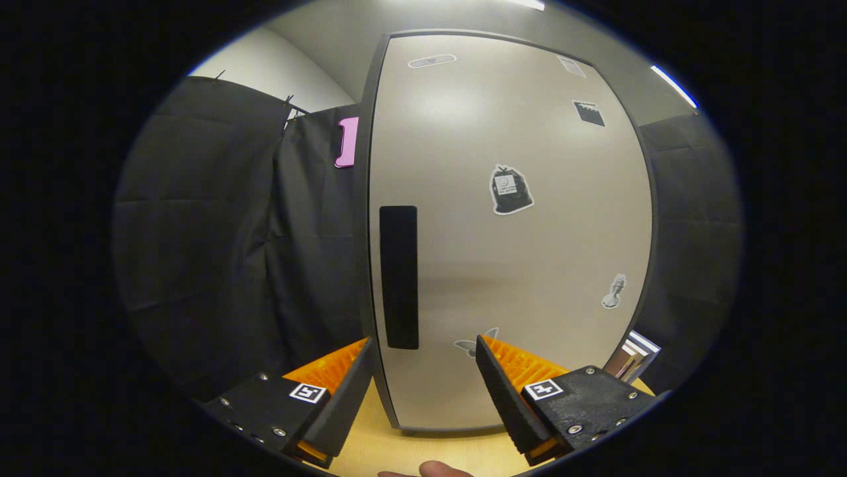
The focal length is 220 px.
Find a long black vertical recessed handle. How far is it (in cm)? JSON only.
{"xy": [399, 277], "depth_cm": 19.9}
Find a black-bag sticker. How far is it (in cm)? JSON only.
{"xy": [510, 191], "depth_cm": 18.5}
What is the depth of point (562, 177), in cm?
17.8
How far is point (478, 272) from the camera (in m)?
0.197
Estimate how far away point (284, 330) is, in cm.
75.9
